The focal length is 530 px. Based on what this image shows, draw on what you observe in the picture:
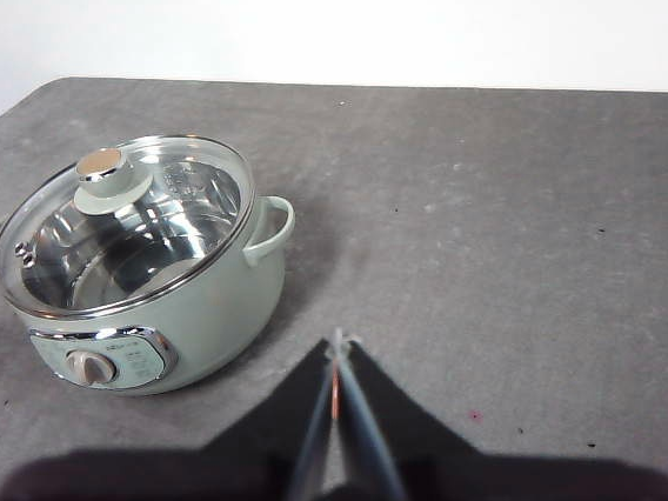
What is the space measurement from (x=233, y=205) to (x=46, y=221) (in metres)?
0.177

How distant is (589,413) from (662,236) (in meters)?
0.219

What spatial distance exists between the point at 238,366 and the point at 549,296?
30.5 cm

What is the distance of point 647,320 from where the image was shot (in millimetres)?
469

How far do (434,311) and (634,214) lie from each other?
0.243 m

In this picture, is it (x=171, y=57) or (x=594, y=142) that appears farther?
(x=171, y=57)

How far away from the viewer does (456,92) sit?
2.555 feet

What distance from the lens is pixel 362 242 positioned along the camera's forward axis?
0.596 m

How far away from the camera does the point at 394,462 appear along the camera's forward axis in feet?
0.247

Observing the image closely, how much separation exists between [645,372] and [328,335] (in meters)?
0.274

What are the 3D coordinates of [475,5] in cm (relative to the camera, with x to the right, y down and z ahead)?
(18.9, -32.7, 70.5)

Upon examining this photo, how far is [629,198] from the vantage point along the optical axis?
0.572 meters

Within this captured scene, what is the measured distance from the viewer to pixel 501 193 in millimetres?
613

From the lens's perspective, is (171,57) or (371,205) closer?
(371,205)

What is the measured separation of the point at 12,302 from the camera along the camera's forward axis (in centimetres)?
43.3

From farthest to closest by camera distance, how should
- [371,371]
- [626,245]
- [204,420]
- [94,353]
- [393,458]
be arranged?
[626,245]
[204,420]
[94,353]
[371,371]
[393,458]

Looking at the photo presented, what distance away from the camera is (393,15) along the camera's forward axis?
75.1 centimetres

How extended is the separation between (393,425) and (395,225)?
1.728 ft

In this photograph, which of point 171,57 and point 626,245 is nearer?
point 626,245

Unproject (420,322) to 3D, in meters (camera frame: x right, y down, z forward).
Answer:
(0.083, 0.070, 0.509)

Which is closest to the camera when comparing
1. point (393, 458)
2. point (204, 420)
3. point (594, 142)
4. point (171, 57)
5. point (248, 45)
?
point (393, 458)

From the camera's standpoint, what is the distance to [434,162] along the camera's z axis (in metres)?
0.671

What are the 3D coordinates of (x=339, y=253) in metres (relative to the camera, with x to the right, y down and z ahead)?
(0.006, 0.003, 0.591)
